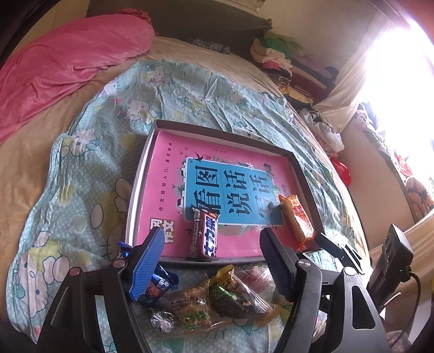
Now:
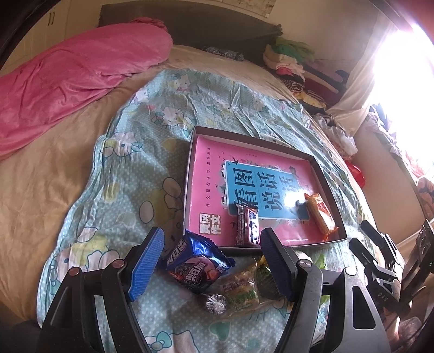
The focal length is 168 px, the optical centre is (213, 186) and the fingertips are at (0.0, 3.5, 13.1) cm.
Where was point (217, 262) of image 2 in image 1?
[157, 280]
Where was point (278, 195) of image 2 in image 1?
[246, 197]
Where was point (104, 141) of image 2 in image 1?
[62, 140]
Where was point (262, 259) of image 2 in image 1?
[219, 275]
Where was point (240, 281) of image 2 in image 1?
[190, 299]
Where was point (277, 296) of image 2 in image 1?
[237, 315]
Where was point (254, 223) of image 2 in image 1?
[211, 231]
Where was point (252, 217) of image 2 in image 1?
[210, 225]
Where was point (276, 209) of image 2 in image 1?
[243, 214]
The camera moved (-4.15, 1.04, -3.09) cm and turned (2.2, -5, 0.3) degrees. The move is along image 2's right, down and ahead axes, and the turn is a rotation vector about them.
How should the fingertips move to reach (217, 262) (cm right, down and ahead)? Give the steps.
In image 1: (157, 280)
Lens distortion: too large to triangulate
Estimated depth: about 15.4 cm
Right of the camera: about 0.4 cm
Down from the camera: about 7.6 cm
Offset = (right, down, depth) - fingertips = (0.4, 7.6, 15.4) - (0.0, 3.5, 13.1) = (0.4, 4.1, 2.3) cm
Would the fingertips close on that exact spot? no
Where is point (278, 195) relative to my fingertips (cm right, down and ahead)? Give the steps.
In image 1: (246, 197)
Lens distortion: too large to triangulate
Estimated depth: about 29.2 cm
Right of the camera: about 11.8 cm
Down from the camera: about 1.7 cm
Offset = (right, down, depth) - fingertips = (11.8, 1.7, 29.2) - (0.0, 3.5, 13.1) = (11.8, -1.8, 16.1) cm
Would the fingertips close on that exact spot? no
